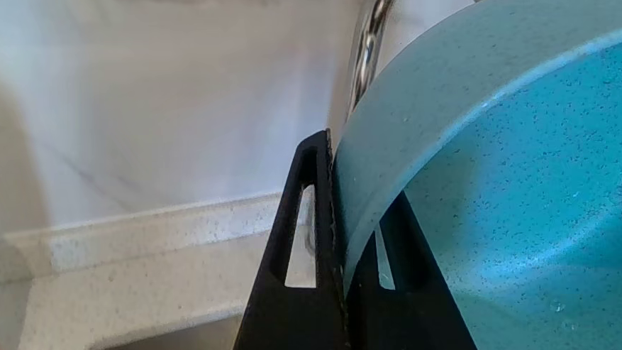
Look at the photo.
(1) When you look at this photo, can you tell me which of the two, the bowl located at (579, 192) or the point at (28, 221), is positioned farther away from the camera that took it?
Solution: The point at (28, 221).
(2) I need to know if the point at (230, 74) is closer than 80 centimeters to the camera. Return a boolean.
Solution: True
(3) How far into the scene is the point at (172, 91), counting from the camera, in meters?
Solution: 0.409 meters.
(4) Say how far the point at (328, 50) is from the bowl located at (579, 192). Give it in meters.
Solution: 0.336 meters.
